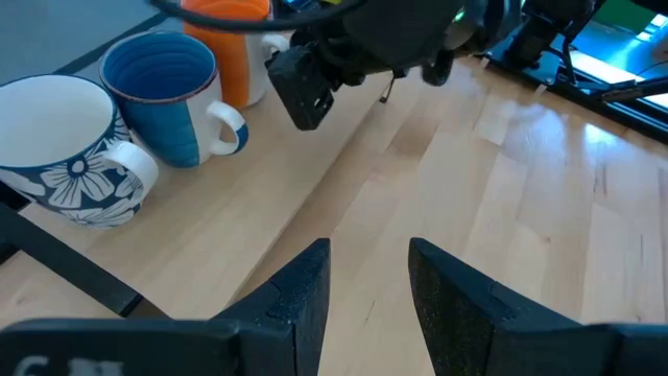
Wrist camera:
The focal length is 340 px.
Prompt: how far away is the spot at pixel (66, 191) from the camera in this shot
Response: 22.5 cm.

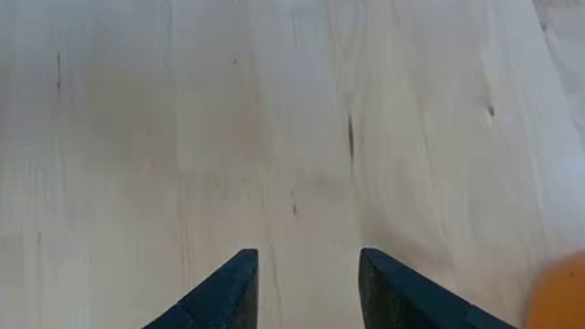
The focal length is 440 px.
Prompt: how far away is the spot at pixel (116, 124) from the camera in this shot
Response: 24.2 cm.

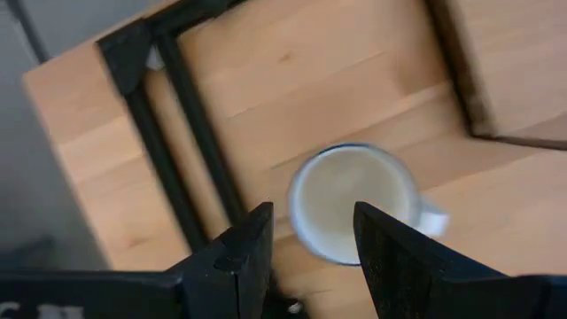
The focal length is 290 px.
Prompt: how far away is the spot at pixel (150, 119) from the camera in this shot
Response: 28.3 cm.

